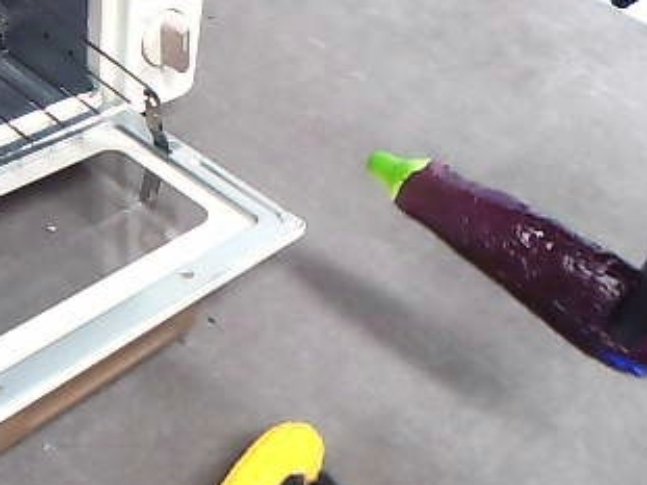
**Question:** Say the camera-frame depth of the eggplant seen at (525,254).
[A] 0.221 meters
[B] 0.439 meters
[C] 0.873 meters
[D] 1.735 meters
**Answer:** B

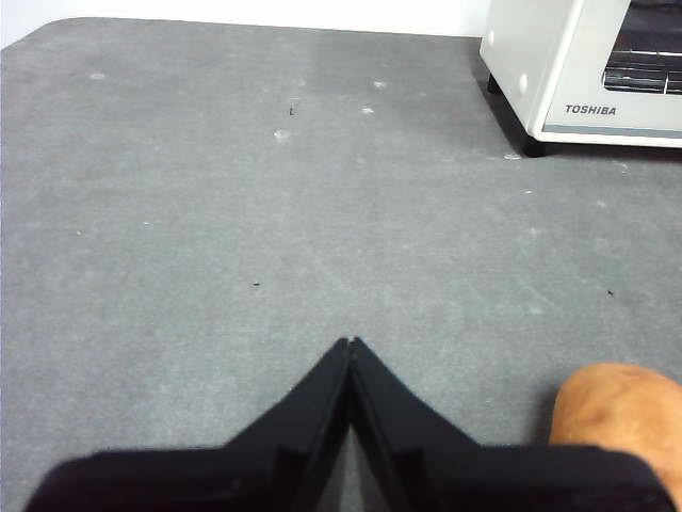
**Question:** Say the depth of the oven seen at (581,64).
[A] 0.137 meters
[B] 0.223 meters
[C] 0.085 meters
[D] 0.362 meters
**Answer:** D

